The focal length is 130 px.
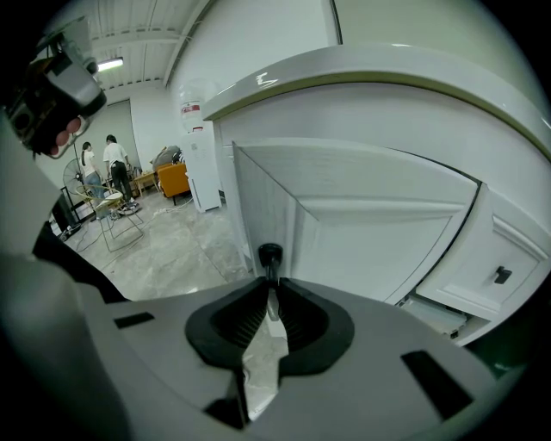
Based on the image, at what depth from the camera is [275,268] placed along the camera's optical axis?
10.3cm

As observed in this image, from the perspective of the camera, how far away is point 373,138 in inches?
5.45

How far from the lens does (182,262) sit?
771 mm

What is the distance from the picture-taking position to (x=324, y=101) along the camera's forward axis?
0.154m

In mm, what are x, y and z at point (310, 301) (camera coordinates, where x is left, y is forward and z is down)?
(-20, 67, 50)

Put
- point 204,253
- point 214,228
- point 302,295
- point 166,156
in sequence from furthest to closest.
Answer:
point 166,156 → point 214,228 → point 204,253 → point 302,295

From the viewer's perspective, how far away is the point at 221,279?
0.674 m

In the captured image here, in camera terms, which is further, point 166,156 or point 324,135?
point 166,156

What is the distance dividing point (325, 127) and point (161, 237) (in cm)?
148.1

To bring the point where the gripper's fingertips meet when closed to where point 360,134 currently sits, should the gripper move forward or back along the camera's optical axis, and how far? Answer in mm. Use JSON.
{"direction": "forward", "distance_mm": 41}

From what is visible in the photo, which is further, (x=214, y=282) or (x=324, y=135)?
(x=214, y=282)

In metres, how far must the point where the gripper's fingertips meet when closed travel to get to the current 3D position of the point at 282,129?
0.252

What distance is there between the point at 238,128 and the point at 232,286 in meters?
0.360

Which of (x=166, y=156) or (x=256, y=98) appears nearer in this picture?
(x=256, y=98)

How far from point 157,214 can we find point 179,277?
4.354ft

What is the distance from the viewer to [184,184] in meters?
1.621

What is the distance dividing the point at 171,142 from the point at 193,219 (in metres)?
2.768

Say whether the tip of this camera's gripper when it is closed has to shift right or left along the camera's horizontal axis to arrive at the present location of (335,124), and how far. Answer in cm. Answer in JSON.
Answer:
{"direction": "right", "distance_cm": 9.8}

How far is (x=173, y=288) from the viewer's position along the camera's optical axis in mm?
596

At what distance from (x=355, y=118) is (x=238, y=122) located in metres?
0.281

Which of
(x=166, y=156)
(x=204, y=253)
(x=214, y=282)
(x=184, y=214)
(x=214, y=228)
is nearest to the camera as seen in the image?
(x=214, y=282)

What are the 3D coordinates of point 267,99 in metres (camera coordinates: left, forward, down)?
(0.016, 0.210, -0.235)

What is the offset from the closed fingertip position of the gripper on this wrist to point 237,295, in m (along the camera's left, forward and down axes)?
(0.017, -0.033, -0.002)

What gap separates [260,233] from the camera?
99 mm

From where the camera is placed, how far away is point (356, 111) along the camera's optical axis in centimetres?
13.4

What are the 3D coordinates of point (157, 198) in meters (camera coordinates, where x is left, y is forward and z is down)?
(2.204, 1.942, -0.328)

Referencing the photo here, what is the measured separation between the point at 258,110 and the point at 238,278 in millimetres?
752
